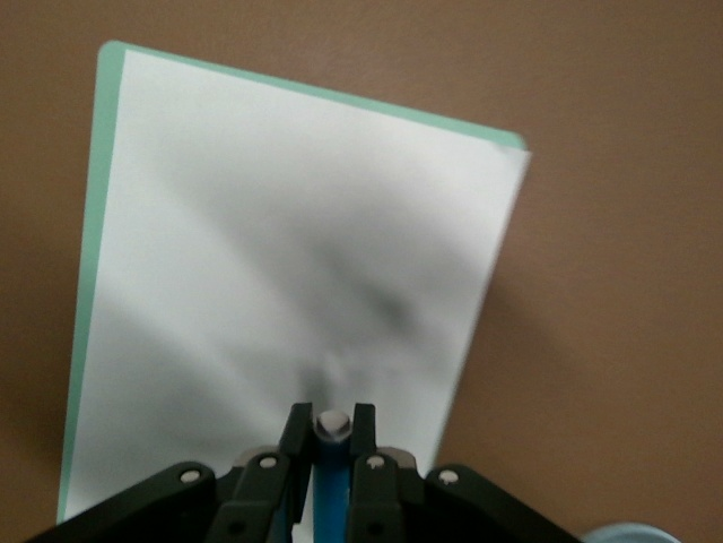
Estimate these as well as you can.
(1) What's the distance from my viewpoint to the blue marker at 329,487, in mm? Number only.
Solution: 153
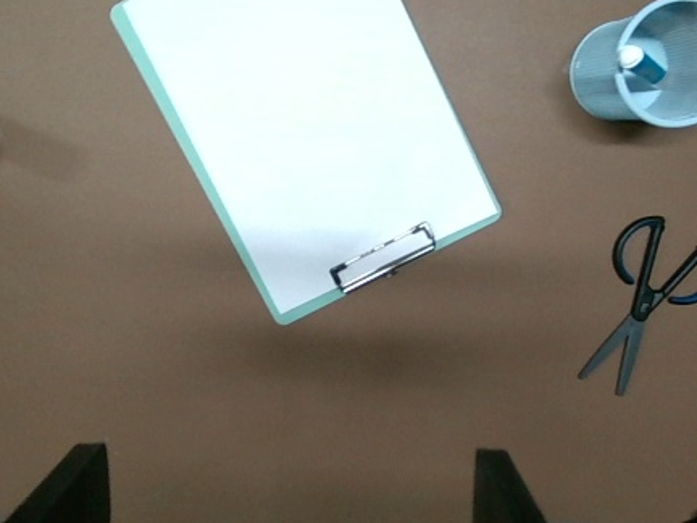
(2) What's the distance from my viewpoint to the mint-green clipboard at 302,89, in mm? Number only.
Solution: 521
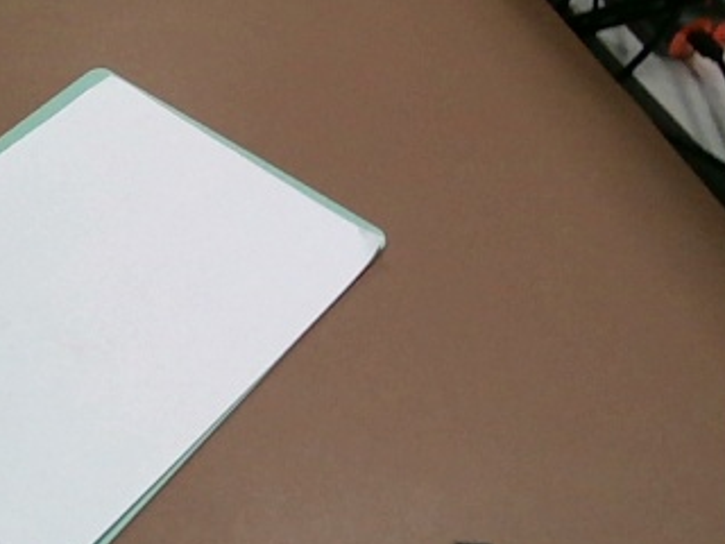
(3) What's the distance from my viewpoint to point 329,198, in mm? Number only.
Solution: 472
